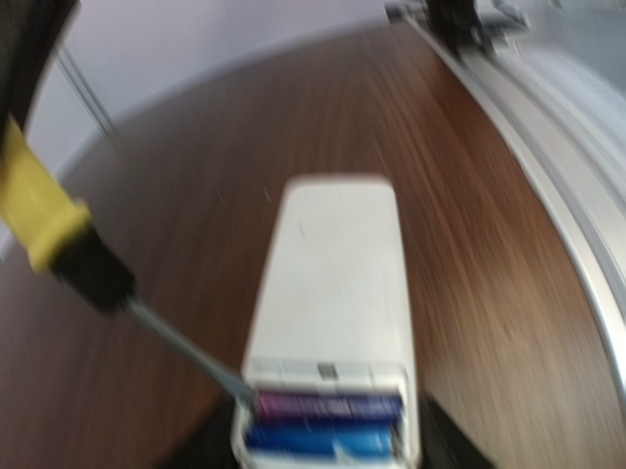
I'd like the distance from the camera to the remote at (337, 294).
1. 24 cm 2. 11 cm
2
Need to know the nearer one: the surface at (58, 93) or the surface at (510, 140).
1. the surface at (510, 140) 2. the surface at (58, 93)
1
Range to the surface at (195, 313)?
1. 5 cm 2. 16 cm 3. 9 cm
2
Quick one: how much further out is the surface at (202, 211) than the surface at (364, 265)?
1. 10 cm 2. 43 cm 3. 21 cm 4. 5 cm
1
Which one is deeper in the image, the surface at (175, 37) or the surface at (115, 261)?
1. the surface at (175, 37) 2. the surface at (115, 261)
1
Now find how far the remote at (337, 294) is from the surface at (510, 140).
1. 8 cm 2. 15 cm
2
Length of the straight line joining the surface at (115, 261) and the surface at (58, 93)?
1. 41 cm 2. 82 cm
2
